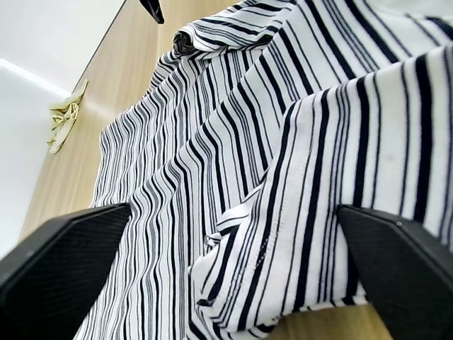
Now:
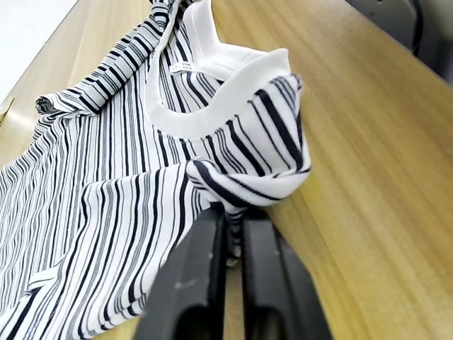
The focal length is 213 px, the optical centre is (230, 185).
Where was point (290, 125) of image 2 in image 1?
out of view
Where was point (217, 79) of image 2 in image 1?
out of view
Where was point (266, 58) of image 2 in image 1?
out of view
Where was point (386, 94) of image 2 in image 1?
out of view
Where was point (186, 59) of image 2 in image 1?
out of view
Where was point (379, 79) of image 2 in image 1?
out of view
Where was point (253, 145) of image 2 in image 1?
out of view
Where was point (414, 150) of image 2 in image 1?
out of view
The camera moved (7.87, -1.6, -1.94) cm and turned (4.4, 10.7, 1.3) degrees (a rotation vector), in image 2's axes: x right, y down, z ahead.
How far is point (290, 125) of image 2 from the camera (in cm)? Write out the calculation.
Match in image 1: out of view, so can't triangulate
Depth ≈ 8.7 cm
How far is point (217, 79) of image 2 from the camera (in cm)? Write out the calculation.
Match in image 1: out of view, so can't triangulate
Depth ≈ 13.5 cm
